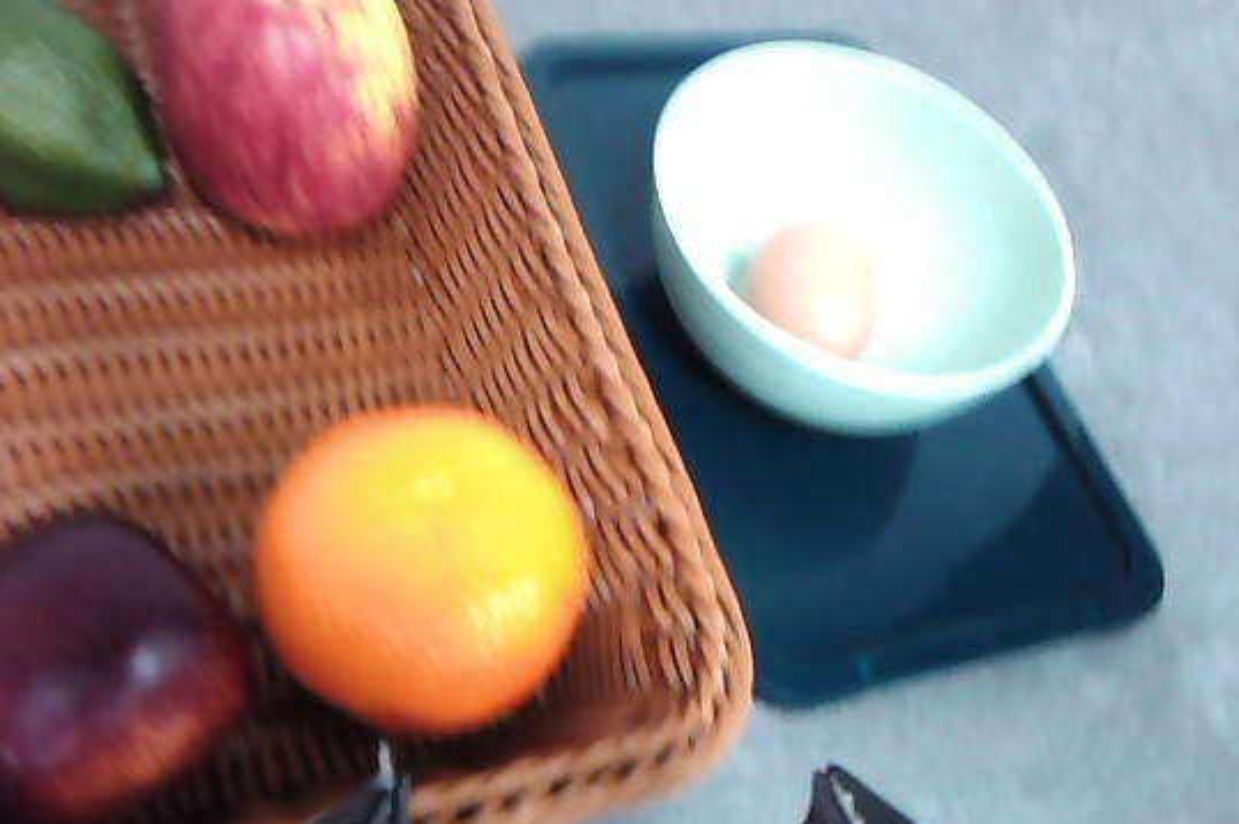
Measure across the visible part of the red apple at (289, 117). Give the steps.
Physical size ≈ 6.8 cm
Opposite edges: (162, 117), (417, 117)
Apparent size = 417 - 162 = 255 px
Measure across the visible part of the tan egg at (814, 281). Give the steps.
Physical size ≈ 4.6 cm
Opposite edges: (758, 253), (873, 310)
Apparent size = √((873 - 758)² + (310 - 253)²) = 128 px
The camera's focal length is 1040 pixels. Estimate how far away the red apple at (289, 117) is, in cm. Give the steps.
Distance = focal length · physical size / apparent size = 1040 · 6.8 / 255 = 27.7 cm
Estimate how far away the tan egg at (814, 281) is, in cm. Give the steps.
Distance = focal length · physical size / apparent size = 1040 · 4.6 / 128 = 37.4 cm
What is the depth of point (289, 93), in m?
0.271
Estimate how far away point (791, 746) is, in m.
0.301
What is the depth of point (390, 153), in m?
0.299
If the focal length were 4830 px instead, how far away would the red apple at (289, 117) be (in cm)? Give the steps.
Distance = focal length · physical size / apparent size = 4830 · 6.8 / 255 = 128.8 cm
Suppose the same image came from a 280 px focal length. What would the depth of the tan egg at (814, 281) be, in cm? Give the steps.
Distance = focal length · physical size / apparent size = 280 · 4.6 / 128 = 10.1 cm
